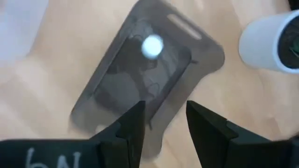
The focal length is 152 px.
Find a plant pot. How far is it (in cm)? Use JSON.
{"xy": [268, 40], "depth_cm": 24.9}
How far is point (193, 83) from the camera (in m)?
0.31
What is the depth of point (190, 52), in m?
0.29
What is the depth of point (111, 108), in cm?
29.0
